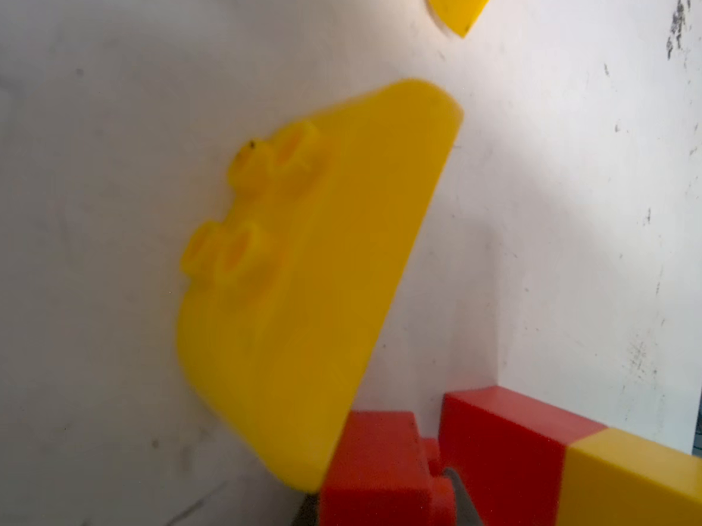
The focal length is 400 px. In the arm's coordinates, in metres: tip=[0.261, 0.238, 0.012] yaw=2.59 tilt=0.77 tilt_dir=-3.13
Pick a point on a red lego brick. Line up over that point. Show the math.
Red lego brick: at (505, 435)
Going straight down, the gripper lands at: (359, 467)
Error right in the image ≈ 0.035 m
Error up in the image ≈ 0.005 m
Image right, in the arm's axes = (cos(yaw), sin(yaw)) = (cos(2.59), sin(2.59)) = (-0.852, 0.524)
Image up, in the arm's axes = (-sin(yaw), cos(yaw)) = (-0.524, -0.852)
Move = error right × image right + error up × image up = 0.035 × (-0.852, 0.524) + 0.005 × (-0.524, -0.852) = (-0.032, 0.014) m
Goal = tip + move = (0.261, 0.238) + (-0.032, 0.014) = (0.229, 0.252) m
Distance to move = √((-0.032)² + 0.014²) = 0.035 m
Lined up before the move (within 0.02 m)? 0.035 ≥ 0.02, so no
